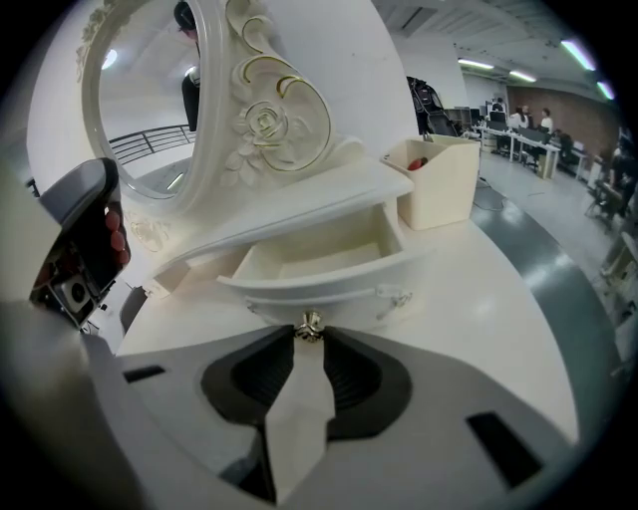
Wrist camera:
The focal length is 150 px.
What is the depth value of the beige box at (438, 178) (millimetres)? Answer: About 131 millimetres.
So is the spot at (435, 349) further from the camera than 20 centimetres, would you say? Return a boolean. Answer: False
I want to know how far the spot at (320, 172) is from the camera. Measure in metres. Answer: About 0.220 metres.
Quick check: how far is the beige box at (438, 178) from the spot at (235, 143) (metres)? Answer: About 0.285 metres.
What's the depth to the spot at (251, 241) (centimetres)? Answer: About 15.0 centimetres.
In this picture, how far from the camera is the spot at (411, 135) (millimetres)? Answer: About 192 millimetres.
